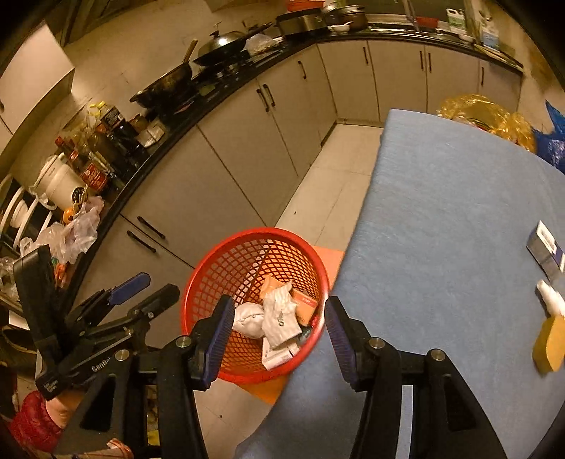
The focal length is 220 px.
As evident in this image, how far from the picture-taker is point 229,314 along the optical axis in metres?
0.108

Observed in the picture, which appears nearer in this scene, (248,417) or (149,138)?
(149,138)

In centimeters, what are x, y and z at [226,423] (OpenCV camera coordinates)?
(-25.5, 88.1, 76.3)

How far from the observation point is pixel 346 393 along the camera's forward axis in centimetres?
16.9

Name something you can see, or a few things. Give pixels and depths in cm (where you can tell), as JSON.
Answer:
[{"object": "basket", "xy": [226, 261], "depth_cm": 33.5}, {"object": "white tube", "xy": [549, 298]}, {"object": "cloth", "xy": [441, 230], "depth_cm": 21.6}, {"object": "small blue-white box", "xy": [546, 249]}]

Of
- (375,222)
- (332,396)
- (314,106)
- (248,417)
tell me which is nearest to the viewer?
(332,396)

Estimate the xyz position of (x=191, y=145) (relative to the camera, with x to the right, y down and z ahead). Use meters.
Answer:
(-0.297, -0.332, 0.646)

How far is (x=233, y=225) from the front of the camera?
0.954m

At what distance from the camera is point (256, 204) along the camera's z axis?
104.7 cm

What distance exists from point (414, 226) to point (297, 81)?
117.6cm

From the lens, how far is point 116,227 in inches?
20.13

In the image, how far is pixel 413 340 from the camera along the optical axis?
173 millimetres

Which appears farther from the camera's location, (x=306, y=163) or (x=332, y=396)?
(x=306, y=163)

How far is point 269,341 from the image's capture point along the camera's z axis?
25.7 cm

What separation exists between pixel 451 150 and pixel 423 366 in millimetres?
381

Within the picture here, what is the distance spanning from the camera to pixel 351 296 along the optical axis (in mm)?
220

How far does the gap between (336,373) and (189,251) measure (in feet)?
2.376

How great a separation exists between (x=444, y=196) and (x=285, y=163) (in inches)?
39.83
